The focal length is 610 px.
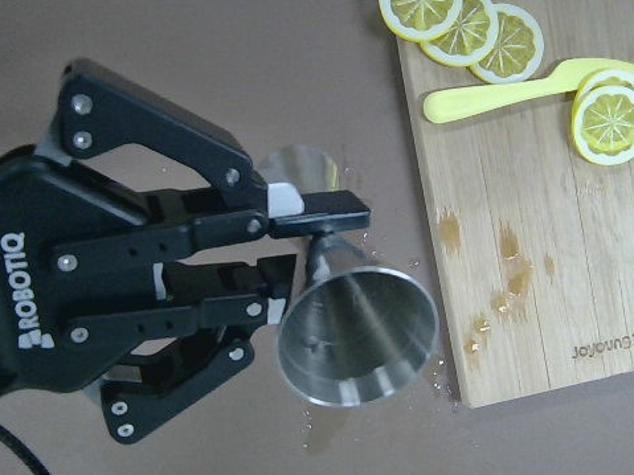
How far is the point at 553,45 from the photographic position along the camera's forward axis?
0.443 metres

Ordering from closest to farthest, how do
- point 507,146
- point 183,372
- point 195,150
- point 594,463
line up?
1. point 195,150
2. point 183,372
3. point 507,146
4. point 594,463

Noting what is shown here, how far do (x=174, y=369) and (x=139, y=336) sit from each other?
0.095 ft

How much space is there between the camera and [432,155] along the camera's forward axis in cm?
43.6

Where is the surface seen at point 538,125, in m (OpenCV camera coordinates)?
(0.160, -0.082, 0.443)

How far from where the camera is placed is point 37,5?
422mm

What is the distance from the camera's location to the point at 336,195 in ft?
0.744

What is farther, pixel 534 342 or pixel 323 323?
pixel 534 342

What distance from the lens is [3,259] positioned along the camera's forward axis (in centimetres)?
18.2

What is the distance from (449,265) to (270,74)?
0.615ft

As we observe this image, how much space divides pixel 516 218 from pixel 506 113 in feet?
0.252

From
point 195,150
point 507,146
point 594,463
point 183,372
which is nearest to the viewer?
point 195,150

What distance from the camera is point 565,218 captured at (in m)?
0.447

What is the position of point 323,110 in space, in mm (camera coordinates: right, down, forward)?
(5, -92, 444)

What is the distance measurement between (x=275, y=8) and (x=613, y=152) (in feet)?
0.868

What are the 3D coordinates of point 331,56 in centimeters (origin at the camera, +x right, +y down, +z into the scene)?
(1.1, -13.1, 44.4)

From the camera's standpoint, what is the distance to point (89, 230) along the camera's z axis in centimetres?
18.8

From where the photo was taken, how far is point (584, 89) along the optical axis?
43.6 cm

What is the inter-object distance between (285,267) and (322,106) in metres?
0.240

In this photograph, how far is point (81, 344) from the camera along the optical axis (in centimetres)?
19.7

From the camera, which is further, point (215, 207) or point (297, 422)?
point (297, 422)

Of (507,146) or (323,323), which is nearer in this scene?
(323,323)

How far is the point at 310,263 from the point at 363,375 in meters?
0.038
